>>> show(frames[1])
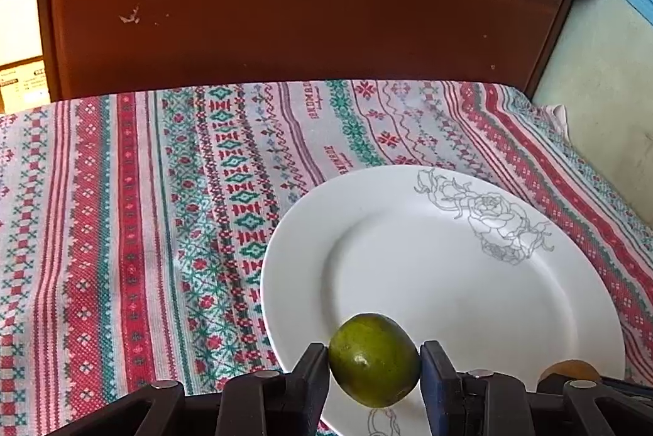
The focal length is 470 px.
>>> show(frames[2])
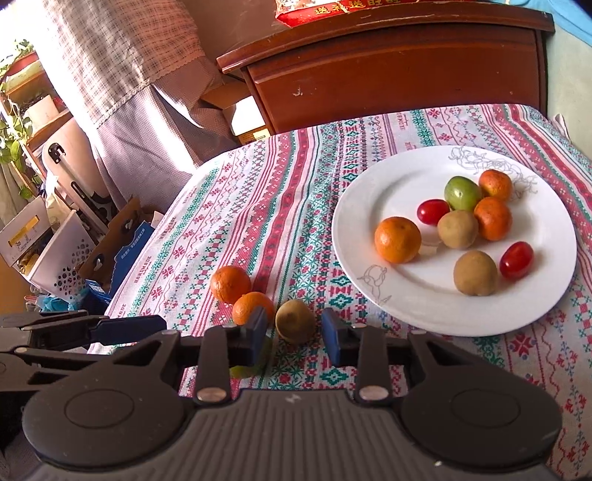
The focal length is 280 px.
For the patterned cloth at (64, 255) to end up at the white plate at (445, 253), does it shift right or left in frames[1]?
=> right
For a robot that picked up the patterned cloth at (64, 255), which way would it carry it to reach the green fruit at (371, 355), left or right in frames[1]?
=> right
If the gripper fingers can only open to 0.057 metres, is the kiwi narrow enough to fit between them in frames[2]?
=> yep
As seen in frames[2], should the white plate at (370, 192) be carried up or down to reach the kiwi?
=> down
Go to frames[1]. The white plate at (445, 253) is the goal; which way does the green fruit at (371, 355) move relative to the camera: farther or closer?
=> farther
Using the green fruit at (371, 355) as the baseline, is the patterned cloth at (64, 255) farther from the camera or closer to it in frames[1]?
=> farther
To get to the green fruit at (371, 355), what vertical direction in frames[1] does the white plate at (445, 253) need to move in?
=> down
